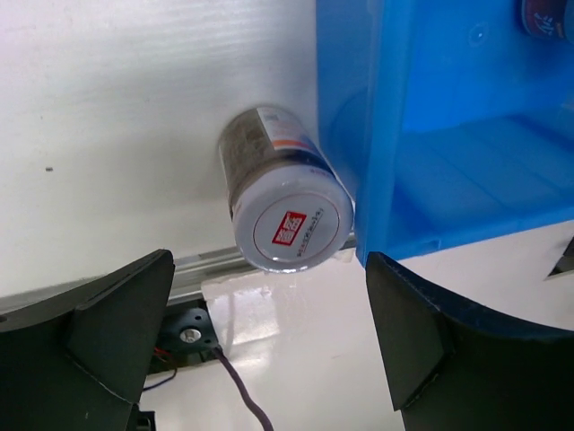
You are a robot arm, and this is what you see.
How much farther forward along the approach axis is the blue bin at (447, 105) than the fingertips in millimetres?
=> ~149 millimetres
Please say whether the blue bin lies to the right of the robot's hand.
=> yes
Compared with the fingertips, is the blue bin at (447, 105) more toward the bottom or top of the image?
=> top
